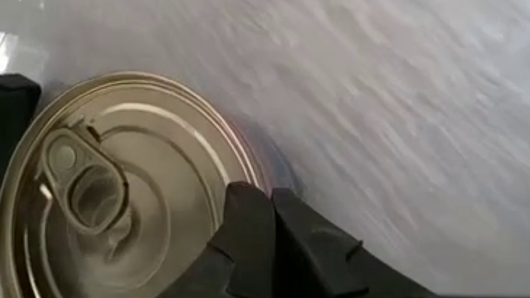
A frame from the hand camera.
The distance separating the can at (128, 159) from the fingertips is 1.8 inches.
